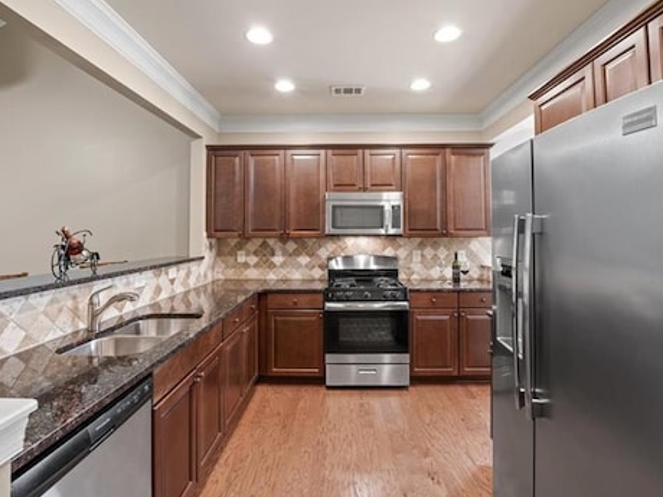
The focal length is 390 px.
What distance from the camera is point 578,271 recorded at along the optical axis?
3.80ft

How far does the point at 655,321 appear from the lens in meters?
0.88

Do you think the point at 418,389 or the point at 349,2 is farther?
the point at 418,389

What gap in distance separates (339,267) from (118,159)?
2.71 meters

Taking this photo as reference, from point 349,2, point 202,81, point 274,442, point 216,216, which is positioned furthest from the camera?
point 216,216

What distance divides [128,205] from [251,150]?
1.52 m

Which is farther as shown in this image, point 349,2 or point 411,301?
point 411,301

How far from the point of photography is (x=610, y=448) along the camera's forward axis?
1.05m

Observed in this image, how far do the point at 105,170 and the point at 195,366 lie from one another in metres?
3.22

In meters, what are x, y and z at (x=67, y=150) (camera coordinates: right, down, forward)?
(-2.88, -1.08, 4.31)

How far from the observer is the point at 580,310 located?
1.16 meters

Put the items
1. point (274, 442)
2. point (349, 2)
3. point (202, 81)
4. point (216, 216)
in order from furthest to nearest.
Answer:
point (216, 216) > point (202, 81) > point (274, 442) > point (349, 2)

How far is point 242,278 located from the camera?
4.48m

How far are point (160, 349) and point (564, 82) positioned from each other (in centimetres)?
242

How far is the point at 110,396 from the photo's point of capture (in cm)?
131

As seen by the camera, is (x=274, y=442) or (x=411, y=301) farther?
(x=411, y=301)

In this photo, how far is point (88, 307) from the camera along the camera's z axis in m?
2.20

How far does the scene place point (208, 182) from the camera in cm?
412

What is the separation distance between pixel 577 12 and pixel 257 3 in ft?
6.22

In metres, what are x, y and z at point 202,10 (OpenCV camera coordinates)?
(-0.77, -1.42, 2.29)

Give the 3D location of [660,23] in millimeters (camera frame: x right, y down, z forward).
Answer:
(1217, -832, 1371)

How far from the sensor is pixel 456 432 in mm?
2858

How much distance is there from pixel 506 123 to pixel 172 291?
3.45 metres
